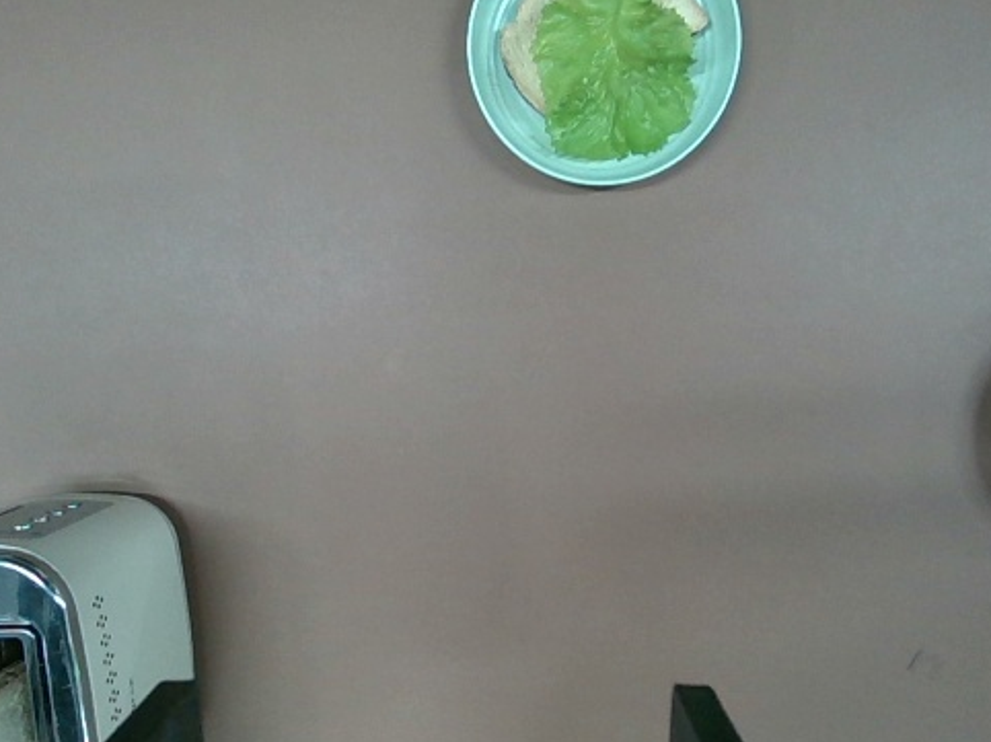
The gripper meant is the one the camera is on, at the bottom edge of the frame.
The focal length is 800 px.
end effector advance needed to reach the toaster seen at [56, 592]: 32 cm
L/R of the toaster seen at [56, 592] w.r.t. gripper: left
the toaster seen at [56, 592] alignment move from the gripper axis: left 26 cm / down 7 cm
